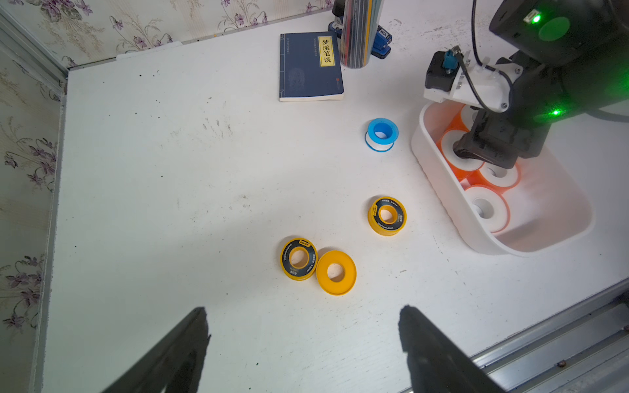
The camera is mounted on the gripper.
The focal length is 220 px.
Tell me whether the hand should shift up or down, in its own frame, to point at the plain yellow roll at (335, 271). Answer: Down
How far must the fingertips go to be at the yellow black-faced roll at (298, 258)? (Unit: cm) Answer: 23 centimetres
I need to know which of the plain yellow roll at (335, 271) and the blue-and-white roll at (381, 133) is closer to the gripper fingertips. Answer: The plain yellow roll
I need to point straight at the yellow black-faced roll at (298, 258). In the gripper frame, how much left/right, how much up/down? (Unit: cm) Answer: Left by 2 centimetres; down by 14 centimetres
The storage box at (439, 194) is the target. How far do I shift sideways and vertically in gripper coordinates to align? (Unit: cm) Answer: Right by 21 centimetres; down by 7 centimetres
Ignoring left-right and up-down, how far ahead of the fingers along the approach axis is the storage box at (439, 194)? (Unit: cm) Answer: 25 centimetres
